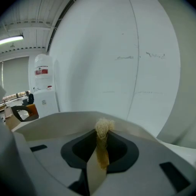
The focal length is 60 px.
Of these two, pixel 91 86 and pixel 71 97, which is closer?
pixel 91 86

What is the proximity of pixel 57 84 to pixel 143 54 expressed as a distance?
81.0 cm

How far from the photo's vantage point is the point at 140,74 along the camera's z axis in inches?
3.96

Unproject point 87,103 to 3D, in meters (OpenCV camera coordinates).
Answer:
(-0.048, 0.024, 0.251)

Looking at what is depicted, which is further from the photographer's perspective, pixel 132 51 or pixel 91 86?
pixel 91 86

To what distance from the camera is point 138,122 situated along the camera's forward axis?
116mm

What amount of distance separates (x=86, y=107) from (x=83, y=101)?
3.5 centimetres

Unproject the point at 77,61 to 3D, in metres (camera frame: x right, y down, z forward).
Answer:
(-0.100, -0.179, 0.253)

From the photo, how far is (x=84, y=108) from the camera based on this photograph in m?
0.276

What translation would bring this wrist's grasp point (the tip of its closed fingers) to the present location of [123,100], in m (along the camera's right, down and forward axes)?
(0.064, -0.050, 0.033)

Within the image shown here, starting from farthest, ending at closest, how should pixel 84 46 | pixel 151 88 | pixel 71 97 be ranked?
pixel 71 97, pixel 84 46, pixel 151 88

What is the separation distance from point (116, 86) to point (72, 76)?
10.95 inches

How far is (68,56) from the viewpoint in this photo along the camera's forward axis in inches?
12.75

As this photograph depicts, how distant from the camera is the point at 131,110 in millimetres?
127

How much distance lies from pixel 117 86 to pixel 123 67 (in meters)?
0.050

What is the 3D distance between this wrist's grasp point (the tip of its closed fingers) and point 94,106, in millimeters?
117

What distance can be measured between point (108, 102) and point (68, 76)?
32.9cm

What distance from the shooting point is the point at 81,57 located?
0.757ft

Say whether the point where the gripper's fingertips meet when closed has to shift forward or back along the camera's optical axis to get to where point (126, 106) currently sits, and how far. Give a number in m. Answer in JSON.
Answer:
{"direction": "forward", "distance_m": 0.029}

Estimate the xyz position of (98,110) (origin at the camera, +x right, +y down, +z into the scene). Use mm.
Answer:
(2, 46, 209)

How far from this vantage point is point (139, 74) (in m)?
0.102

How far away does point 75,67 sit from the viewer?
0.278 m

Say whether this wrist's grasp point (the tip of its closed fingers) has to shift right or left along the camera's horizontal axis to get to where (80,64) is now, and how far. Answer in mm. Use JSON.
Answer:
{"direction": "left", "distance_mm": 79}

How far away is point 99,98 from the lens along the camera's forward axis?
19.5 centimetres

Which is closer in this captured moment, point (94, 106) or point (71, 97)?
point (94, 106)

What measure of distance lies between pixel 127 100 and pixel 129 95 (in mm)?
12

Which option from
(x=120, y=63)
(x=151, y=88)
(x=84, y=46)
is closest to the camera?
(x=151, y=88)
